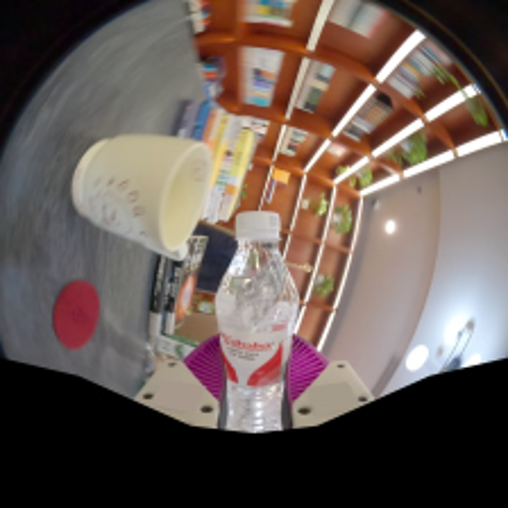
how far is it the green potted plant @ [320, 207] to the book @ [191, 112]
235.6 centimetres.

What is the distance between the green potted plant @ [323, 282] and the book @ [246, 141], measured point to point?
230.5 centimetres.

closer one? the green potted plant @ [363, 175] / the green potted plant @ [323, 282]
The green potted plant @ [363, 175].

